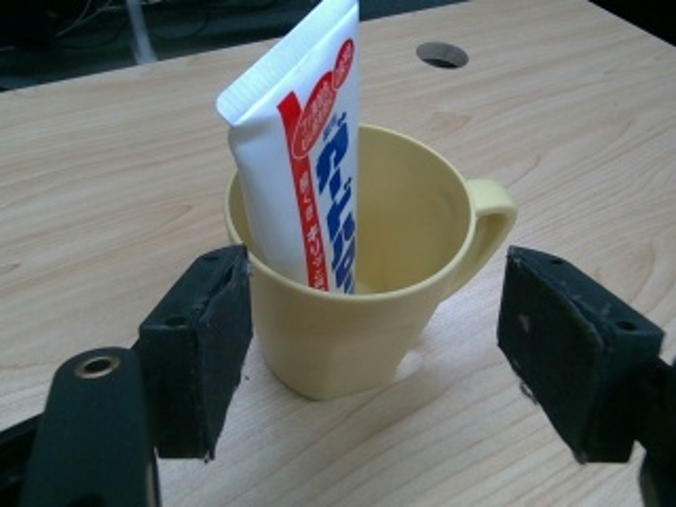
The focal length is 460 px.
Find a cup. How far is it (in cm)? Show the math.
Pixel: (436, 218)
Edges: (275, 375), (446, 161)
Size in the image = √((446 - 275)² + (375 - 161)²) = 274 px
Real size ≈ 12.0 cm
Depth = focal length · real size / size in the image = 460 · 12.0 / 274 = 20.1 cm
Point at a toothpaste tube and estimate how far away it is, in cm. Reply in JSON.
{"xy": [290, 106], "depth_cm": 10.1}
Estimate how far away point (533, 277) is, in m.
0.087
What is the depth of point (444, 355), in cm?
23.6
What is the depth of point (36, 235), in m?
0.263
